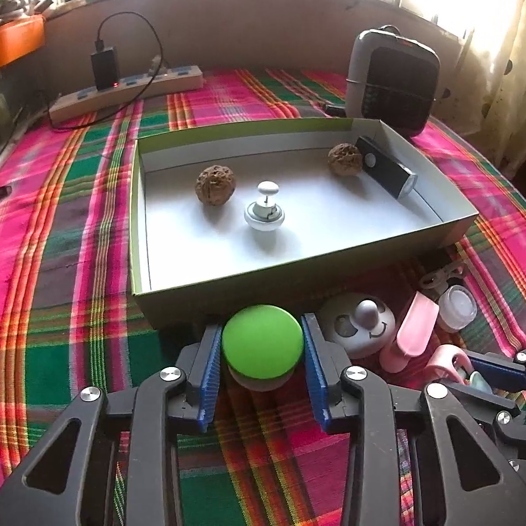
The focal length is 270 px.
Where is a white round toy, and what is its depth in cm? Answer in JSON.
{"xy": [356, 321], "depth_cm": 12.2}
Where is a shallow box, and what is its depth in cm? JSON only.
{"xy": [199, 261], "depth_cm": 16.0}
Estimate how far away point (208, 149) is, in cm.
21.5
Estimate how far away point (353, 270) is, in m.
0.148
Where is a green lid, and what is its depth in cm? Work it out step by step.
Pixel: (263, 339)
Edge pixels: (222, 342), (302, 342)
Apparent span = 302 - 222 = 80 px
Actual span ≈ 3.2 cm
Depth = focal length · actual span / apparent span = 270 · 3.2 / 80 = 10.8 cm
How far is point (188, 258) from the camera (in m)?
0.161
